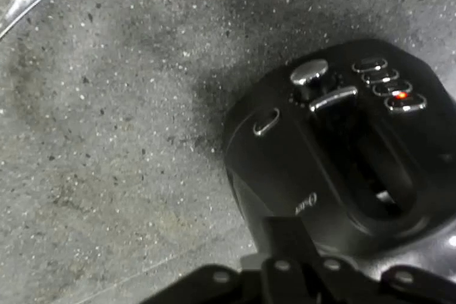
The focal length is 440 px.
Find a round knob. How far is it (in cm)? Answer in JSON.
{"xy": [310, 71], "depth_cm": 27.4}
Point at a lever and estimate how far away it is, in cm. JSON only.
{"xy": [332, 99], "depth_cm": 26.7}
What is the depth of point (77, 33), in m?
0.29
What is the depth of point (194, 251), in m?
0.43
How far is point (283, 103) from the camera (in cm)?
28.6
